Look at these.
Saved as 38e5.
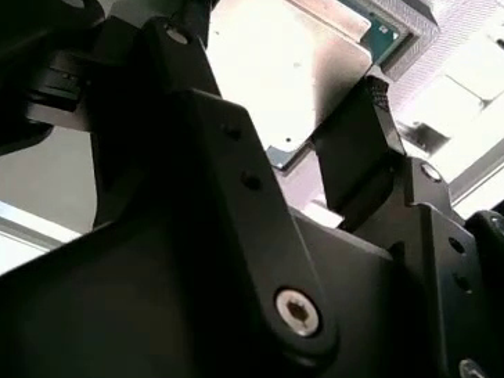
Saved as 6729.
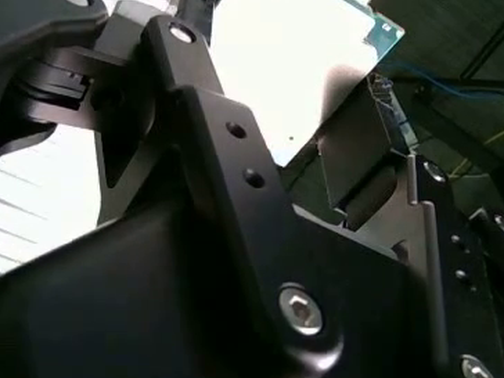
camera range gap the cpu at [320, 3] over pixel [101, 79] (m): 0.040
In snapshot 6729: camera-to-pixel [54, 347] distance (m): 0.059
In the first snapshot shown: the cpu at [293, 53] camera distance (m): 0.147
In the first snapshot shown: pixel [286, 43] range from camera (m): 0.145
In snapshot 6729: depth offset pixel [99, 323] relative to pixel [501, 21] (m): -1.175
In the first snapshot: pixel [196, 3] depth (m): 0.134
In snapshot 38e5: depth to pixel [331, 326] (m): 0.071
